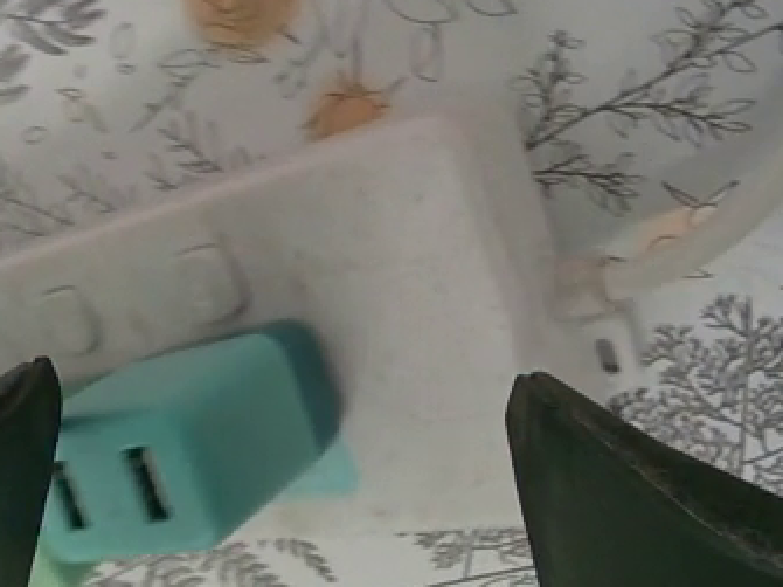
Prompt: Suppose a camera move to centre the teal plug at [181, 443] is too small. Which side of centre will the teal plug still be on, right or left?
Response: left

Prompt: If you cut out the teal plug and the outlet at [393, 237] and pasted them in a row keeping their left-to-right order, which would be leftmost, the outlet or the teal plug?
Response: the teal plug

